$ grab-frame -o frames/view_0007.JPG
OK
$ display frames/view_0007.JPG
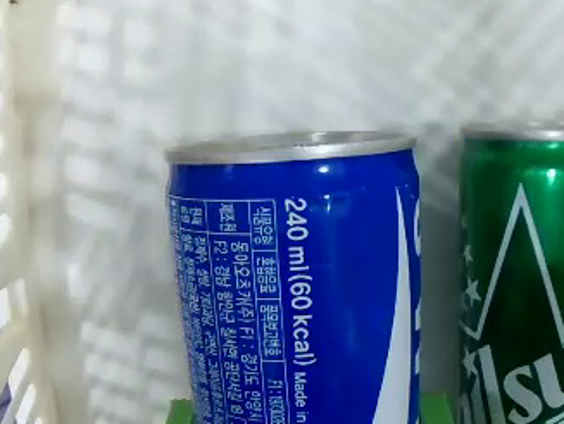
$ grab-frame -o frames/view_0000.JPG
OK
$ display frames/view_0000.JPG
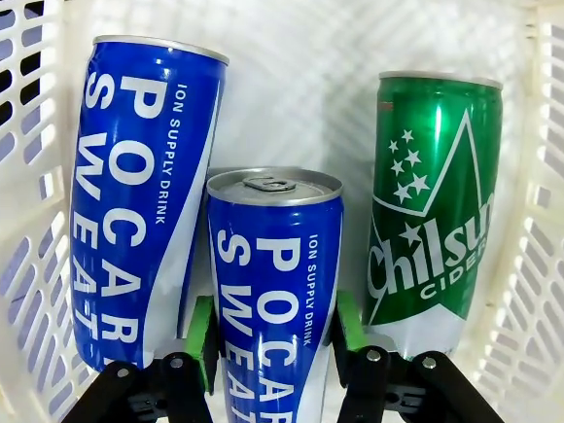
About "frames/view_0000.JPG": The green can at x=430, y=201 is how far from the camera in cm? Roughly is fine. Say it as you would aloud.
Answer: Twelve centimetres
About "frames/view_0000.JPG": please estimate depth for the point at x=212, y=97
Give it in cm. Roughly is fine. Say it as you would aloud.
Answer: Eleven centimetres
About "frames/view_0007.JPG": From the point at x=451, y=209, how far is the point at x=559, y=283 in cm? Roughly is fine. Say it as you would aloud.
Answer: Five centimetres
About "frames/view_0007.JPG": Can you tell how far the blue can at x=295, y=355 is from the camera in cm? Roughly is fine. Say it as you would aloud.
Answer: Eleven centimetres
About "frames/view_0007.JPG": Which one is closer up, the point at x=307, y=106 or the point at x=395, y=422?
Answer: The point at x=395, y=422
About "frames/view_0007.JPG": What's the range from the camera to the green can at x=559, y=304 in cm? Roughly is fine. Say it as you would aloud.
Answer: Thirteen centimetres
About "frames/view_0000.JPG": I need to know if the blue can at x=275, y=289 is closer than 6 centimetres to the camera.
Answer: No
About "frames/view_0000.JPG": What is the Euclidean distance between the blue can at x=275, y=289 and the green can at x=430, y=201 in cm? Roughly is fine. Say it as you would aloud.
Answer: Six centimetres
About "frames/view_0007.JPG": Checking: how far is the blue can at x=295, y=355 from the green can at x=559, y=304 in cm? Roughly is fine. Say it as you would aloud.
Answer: Six centimetres
